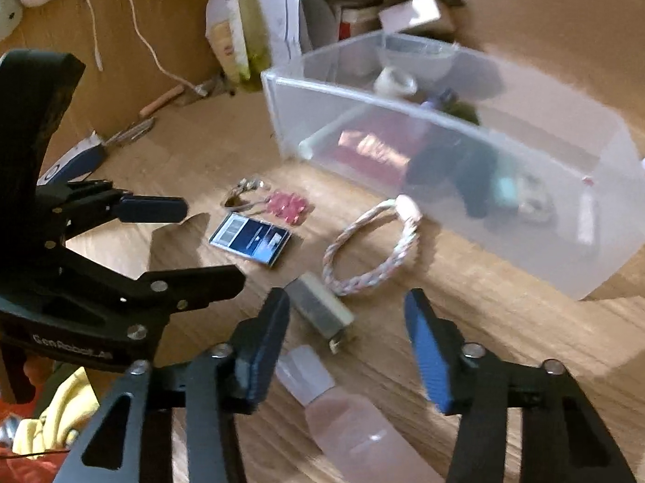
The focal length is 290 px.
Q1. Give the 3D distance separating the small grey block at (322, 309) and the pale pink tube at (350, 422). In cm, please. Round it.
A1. 5

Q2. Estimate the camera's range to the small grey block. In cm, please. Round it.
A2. 12

